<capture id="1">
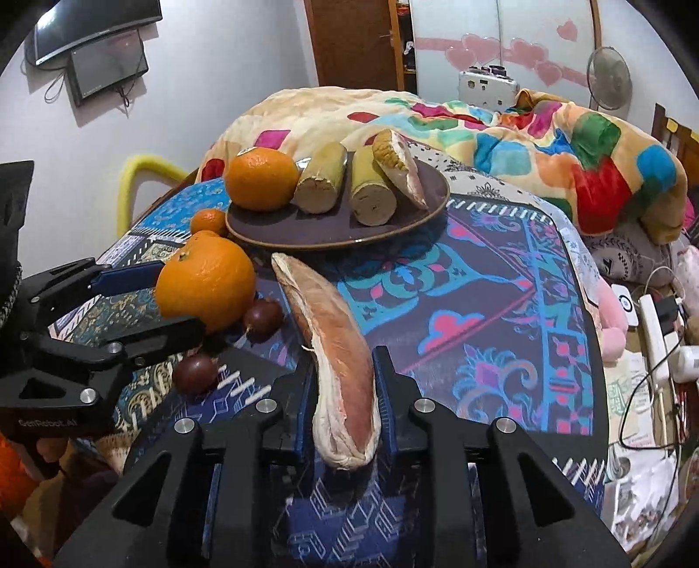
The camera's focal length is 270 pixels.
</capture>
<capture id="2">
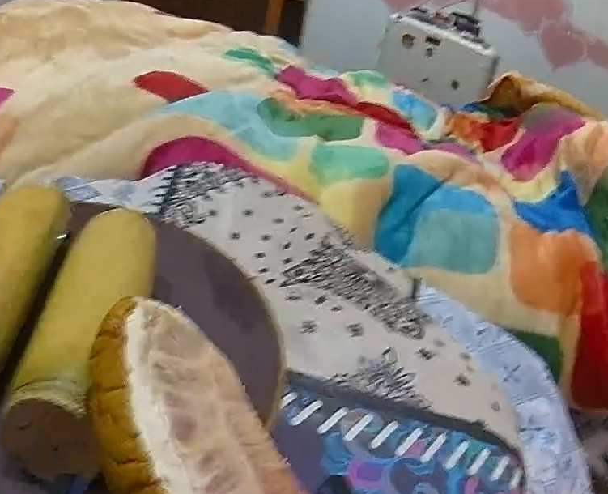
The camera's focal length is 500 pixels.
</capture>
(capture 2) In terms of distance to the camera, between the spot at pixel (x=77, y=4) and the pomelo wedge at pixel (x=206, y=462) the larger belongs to the spot at pixel (x=77, y=4).
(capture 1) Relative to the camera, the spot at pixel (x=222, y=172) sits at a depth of 63.0 centimetres.
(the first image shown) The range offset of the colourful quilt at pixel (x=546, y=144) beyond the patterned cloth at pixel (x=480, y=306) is 32.6 centimetres.
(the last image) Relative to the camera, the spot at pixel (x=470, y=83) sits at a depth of 147.9 centimetres.
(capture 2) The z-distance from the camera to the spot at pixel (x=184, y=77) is 58.5 centimetres.
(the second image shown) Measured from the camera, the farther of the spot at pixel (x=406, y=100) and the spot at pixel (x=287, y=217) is the spot at pixel (x=406, y=100).
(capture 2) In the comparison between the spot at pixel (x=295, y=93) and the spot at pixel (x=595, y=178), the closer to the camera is the spot at pixel (x=595, y=178).
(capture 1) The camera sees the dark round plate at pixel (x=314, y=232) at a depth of 19.8 centimetres.
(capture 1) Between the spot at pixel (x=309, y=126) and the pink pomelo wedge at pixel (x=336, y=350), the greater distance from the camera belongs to the spot at pixel (x=309, y=126).
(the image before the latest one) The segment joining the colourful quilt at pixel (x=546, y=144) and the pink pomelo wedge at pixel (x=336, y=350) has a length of 75.2 centimetres.
